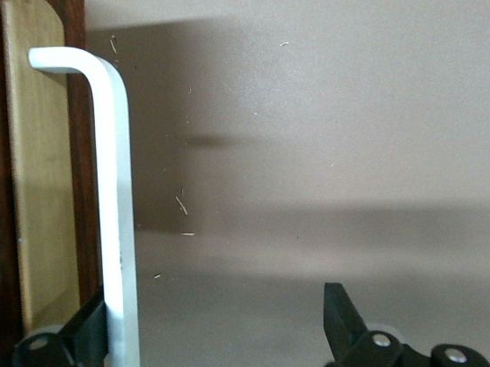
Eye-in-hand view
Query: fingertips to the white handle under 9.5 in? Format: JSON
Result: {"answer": true}
